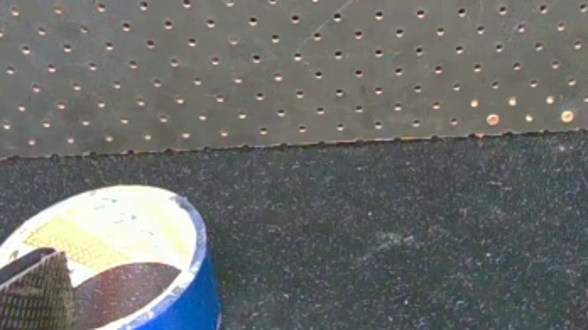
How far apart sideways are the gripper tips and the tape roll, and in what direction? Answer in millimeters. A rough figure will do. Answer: left by 109
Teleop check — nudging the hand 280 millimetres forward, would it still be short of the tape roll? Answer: no
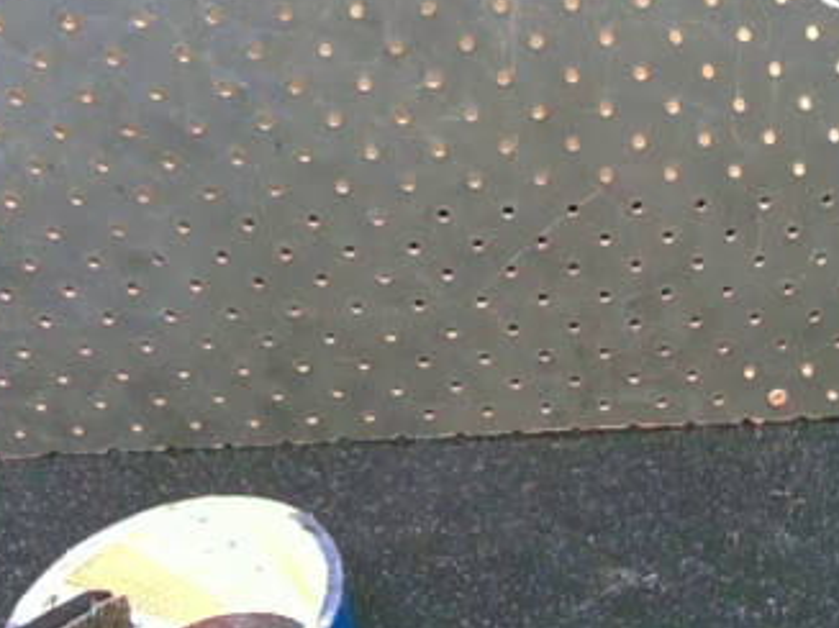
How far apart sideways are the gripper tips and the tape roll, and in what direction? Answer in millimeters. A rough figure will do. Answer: left by 109
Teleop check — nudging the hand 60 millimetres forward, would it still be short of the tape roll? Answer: yes
